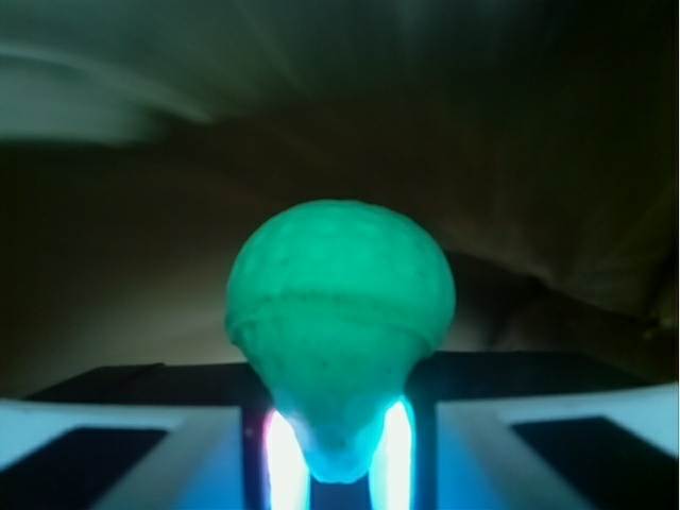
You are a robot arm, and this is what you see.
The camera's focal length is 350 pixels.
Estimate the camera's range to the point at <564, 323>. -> roughly 11.6 centimeters
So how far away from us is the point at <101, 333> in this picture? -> roughly 10.2 centimeters
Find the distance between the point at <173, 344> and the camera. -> roughly 10.9 centimeters
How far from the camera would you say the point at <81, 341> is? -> roughly 10.2 centimeters
